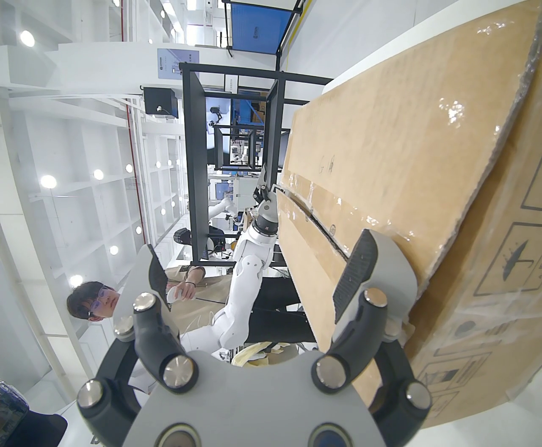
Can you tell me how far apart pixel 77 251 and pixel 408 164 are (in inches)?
186.44

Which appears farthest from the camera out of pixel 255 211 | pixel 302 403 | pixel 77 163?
pixel 77 163

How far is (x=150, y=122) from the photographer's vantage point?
4.844 m

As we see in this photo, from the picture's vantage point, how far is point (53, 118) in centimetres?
295.6

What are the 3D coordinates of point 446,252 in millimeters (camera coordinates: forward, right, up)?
(81, 75, -11)

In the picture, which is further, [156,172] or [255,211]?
[156,172]

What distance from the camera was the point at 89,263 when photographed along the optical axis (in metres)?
3.669

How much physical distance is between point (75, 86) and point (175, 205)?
3.438 meters

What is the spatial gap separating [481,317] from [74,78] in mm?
4425

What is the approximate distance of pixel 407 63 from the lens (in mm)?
95

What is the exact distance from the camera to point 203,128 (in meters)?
0.899

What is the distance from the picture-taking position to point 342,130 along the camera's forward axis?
158 mm

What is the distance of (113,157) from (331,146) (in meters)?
5.612

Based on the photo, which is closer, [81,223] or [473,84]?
[473,84]

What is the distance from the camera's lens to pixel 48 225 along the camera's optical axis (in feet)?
9.520

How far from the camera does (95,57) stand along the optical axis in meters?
2.644

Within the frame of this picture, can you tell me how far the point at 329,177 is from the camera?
6.92 inches

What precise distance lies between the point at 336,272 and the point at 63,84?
441.3 centimetres

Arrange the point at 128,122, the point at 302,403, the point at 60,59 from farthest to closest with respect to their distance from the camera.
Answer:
the point at 128,122, the point at 60,59, the point at 302,403

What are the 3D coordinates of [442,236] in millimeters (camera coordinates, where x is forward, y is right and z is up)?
(79, 71, -5)

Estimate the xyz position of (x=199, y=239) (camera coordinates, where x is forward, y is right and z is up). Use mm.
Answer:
(894, -293, -67)

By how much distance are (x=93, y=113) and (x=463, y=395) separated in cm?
542.8

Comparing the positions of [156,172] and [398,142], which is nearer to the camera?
[398,142]
